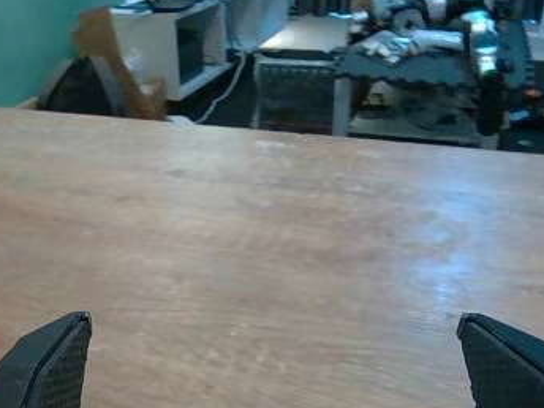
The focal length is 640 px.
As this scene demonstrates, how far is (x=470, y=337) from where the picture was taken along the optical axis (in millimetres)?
108

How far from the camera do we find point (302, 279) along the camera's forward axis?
1.346 ft

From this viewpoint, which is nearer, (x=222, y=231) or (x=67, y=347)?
(x=67, y=347)

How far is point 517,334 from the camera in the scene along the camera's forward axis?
0.327 feet

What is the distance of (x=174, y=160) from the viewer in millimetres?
595

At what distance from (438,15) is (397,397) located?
6.599 feet

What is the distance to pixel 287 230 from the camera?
0.471m

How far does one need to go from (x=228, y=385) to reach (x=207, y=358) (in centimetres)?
2.5

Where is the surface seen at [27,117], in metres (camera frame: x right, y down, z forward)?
(-0.278, -0.099, 0.708)

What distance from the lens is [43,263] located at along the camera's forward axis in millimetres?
427

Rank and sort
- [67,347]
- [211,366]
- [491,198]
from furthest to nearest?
[491,198], [211,366], [67,347]

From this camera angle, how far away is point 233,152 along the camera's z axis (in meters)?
0.609

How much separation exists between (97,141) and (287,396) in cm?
41.0

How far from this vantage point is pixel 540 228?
18.63 inches

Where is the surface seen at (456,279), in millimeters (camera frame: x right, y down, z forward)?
(114, 48, 411)

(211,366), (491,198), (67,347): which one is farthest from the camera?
(491,198)

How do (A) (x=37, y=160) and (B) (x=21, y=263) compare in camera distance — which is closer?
(B) (x=21, y=263)

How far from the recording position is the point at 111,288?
15.67 inches

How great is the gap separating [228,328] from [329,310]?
2.41 inches

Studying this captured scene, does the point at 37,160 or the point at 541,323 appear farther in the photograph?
the point at 37,160

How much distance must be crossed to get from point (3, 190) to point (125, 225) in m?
0.136

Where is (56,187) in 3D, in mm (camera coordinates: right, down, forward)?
(-188, -15, 542)

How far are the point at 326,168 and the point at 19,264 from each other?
0.905ft
